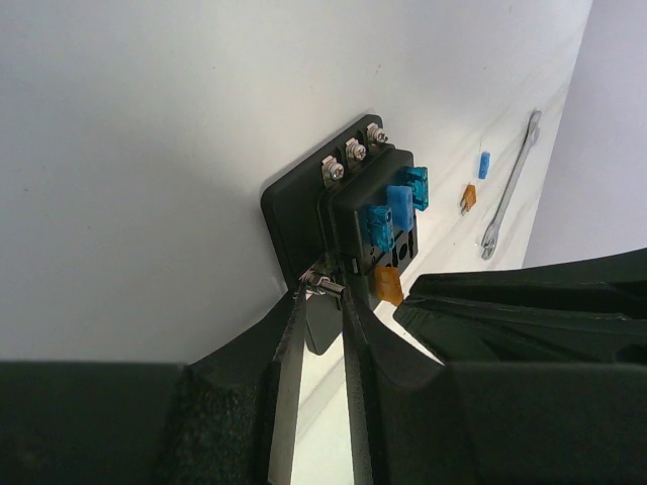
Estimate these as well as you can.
Depth-wise, of the spot at (x=333, y=305) and the spot at (x=456, y=239), the nearer is the spot at (x=333, y=305).
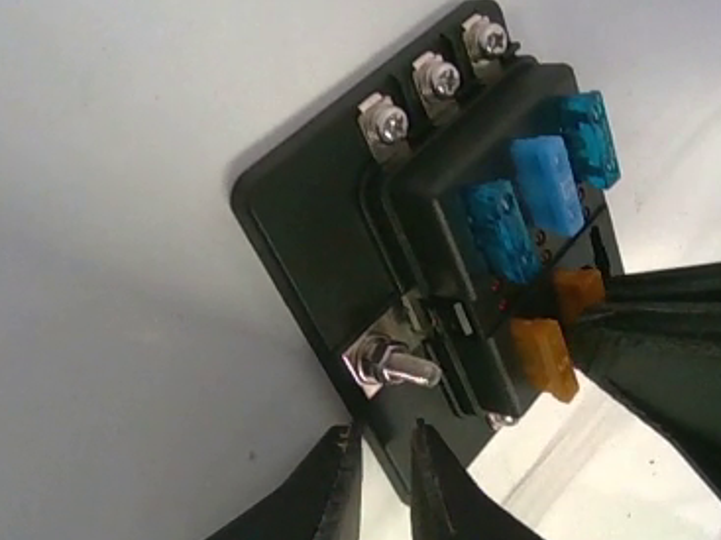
Depth-wise, of the spot at (x=177, y=201) and the spot at (x=554, y=250), the nearer is the spot at (x=177, y=201).
